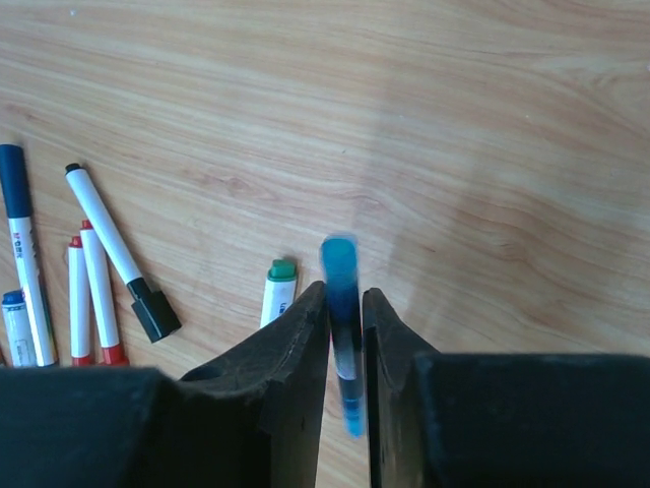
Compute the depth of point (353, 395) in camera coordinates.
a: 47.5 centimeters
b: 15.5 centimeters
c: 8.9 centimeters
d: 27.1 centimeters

b

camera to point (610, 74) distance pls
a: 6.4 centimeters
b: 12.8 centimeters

b

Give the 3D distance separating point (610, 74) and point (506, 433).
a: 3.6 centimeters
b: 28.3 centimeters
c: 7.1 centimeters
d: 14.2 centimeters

d

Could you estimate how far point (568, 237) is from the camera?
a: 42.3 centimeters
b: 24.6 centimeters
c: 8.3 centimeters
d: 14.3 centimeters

d

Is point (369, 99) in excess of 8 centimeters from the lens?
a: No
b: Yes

b

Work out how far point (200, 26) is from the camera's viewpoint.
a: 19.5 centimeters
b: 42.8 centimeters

a

